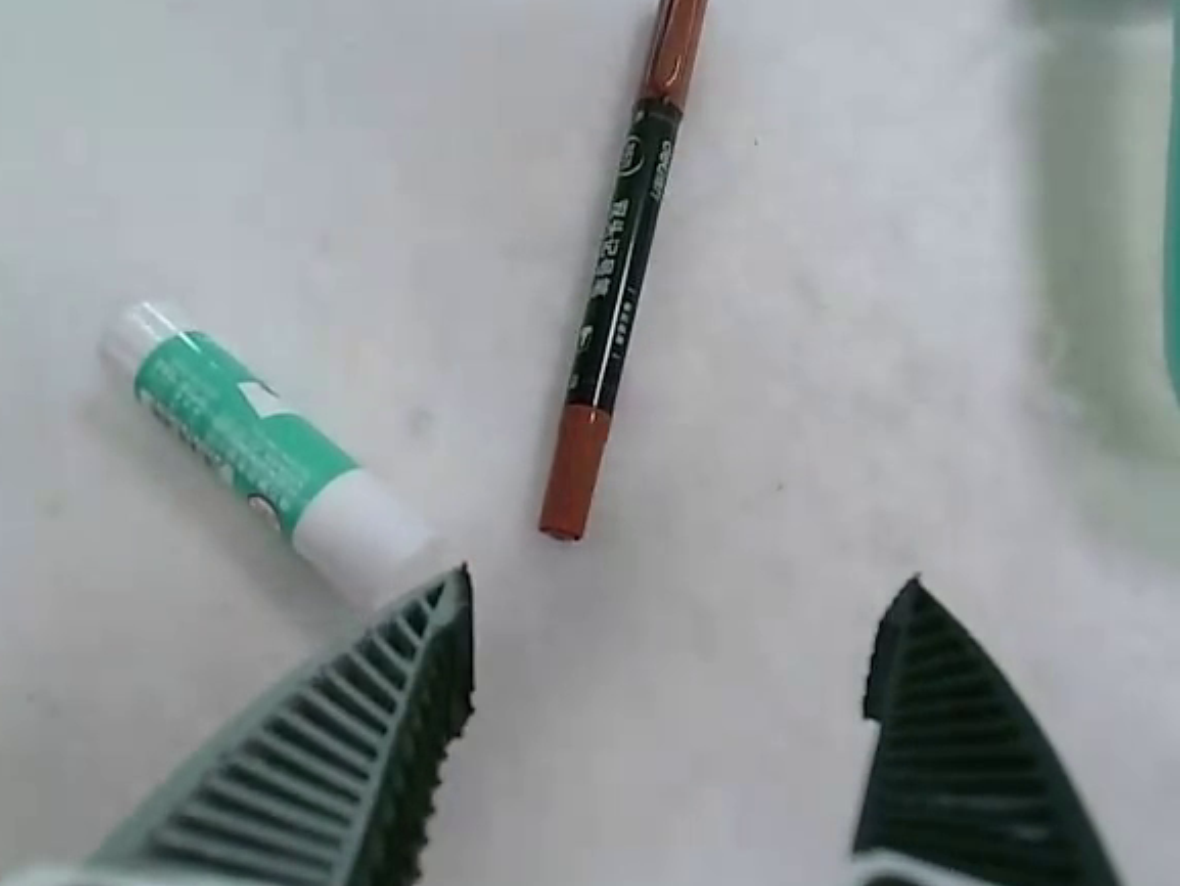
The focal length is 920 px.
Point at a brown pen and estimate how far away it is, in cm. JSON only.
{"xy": [622, 262], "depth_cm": 18.6}
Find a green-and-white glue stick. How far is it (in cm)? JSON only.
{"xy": [260, 463], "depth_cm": 16.8}
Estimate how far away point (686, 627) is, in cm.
16.5
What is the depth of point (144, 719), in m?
0.168
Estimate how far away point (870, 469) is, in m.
0.173
